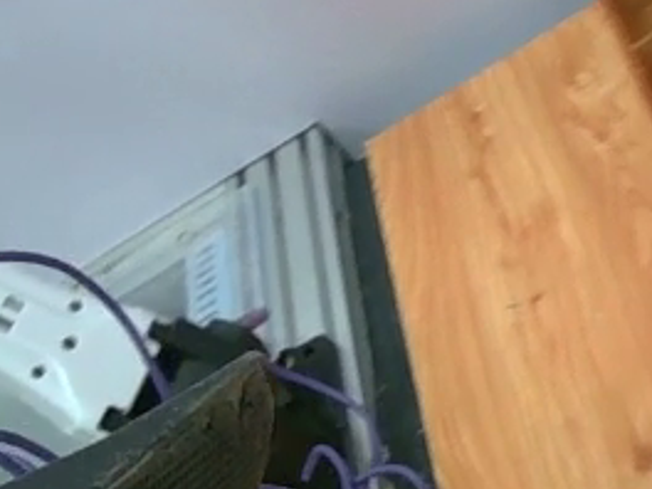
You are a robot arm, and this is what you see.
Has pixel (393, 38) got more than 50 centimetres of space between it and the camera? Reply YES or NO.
YES
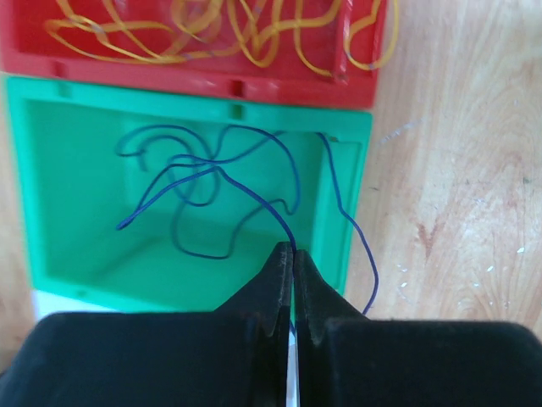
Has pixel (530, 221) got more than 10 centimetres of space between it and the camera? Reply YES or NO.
YES
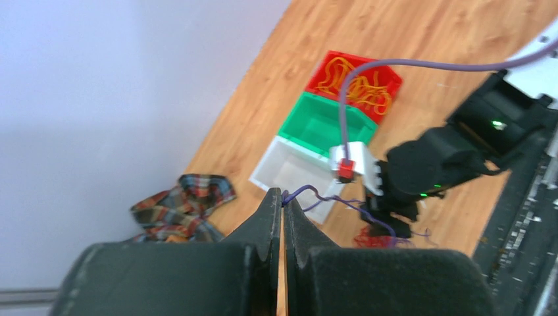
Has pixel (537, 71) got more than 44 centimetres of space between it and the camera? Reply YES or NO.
NO
